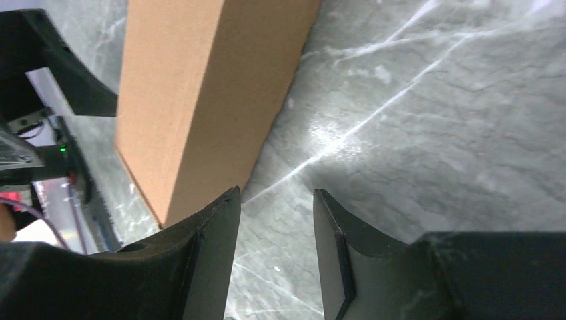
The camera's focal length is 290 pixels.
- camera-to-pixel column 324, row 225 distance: 4 inches.
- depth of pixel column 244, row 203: 8 inches.
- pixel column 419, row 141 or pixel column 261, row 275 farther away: Pixel column 261, row 275.
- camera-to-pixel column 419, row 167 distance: 5 inches.
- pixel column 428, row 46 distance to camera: 4 inches.
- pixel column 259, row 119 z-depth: 6 inches.
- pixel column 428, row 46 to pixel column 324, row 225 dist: 3 inches.
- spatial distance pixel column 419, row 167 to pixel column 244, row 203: 5 inches.
